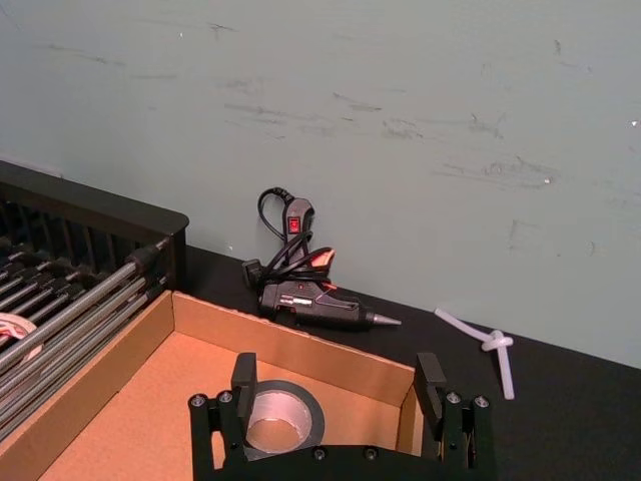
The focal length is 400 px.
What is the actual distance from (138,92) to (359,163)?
217 millimetres

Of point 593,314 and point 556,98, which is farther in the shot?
point 593,314

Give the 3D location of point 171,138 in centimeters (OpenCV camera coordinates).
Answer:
(-14.5, -10.3, 37.7)

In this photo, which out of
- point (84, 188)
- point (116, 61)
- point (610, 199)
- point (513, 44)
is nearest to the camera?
point (513, 44)

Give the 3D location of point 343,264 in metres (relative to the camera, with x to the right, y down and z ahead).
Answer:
(0.020, 0.017, 0.389)

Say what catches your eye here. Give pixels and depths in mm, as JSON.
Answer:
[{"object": "silver tape", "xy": [281, 419], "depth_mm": 265}, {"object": "brown box", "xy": [291, 346], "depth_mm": 294}, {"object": "black glue gun", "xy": [311, 295], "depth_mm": 344}]

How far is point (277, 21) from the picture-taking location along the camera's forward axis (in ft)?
0.98

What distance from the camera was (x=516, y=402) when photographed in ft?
1.01

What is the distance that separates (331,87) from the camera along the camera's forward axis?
12.21 inches

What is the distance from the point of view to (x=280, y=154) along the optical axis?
0.35m

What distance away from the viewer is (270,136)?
1.134 feet

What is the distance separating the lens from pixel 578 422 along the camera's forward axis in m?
0.30

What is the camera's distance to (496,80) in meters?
0.27

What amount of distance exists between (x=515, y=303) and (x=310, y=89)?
259 millimetres

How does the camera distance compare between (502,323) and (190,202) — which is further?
(190,202)

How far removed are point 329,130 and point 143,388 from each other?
240mm

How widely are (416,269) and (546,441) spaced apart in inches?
6.50

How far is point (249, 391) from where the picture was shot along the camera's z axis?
159 mm
